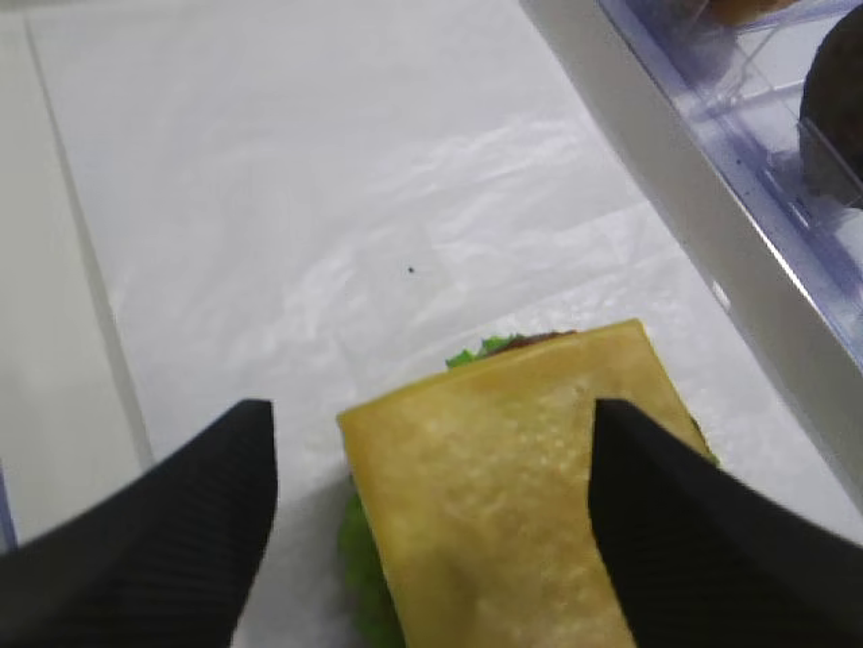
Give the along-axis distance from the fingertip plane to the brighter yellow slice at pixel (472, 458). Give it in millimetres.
That'd be 31 millimetres.
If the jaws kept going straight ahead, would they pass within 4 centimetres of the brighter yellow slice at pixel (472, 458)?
yes
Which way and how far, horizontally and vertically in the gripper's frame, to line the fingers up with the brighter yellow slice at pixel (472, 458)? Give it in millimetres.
You'd move 9 millimetres to the right and 25 millimetres down.
